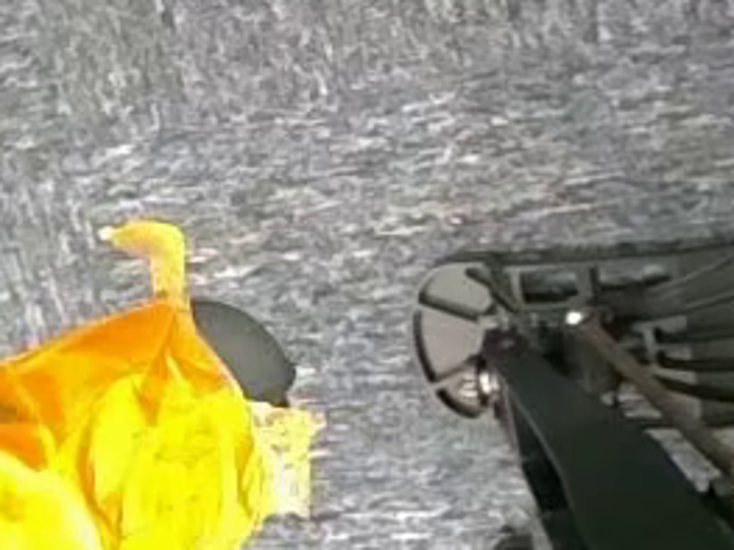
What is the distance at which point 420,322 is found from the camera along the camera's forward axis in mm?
690

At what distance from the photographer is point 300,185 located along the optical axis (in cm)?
70.0

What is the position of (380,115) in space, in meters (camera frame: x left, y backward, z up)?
(-0.006, -0.666, 0.089)

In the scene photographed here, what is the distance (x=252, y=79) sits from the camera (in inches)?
27.05

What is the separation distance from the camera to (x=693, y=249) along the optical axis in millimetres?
622

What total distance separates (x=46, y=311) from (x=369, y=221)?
0.815 ft

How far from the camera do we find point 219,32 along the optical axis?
684mm

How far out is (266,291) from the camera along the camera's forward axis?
733mm

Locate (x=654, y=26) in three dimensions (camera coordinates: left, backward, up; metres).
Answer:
(-0.141, -0.598, 0.124)

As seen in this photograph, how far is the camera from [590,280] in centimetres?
63.9

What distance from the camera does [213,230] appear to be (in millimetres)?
731

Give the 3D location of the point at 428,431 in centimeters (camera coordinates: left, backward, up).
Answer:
(-3.4, -72.6, -8.9)

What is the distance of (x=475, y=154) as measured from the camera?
0.655 m
